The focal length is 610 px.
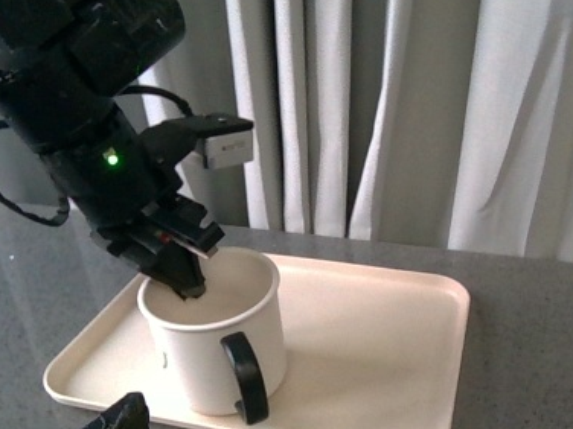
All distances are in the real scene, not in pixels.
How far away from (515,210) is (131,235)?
36.0cm

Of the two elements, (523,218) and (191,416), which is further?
(523,218)

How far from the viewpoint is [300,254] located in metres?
0.628

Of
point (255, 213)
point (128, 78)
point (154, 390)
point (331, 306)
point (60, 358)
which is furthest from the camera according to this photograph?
point (255, 213)

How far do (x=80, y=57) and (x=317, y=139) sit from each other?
1.040 ft

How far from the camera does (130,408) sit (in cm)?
9.2

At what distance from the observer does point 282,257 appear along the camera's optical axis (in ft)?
1.975

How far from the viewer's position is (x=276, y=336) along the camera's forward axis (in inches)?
16.35

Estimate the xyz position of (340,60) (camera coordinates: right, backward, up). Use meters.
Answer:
(0.049, -0.551, 0.136)

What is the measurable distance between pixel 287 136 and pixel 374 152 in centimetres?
8.9

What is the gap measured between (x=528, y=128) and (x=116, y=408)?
493mm

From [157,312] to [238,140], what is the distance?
0.413 ft

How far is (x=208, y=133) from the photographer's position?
1.253 ft

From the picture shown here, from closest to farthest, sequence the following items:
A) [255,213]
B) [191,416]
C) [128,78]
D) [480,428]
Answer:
[128,78]
[480,428]
[191,416]
[255,213]

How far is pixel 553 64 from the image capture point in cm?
47.7

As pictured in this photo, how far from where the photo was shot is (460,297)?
527mm

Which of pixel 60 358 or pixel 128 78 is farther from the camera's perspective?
pixel 60 358

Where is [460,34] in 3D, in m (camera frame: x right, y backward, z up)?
(0.153, -0.536, 0.158)

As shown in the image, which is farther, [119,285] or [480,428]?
[119,285]

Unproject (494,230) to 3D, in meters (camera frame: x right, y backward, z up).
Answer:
(0.205, -0.582, -0.015)

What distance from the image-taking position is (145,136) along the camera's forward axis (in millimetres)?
380

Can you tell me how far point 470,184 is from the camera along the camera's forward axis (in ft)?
1.866

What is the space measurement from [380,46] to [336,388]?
303mm
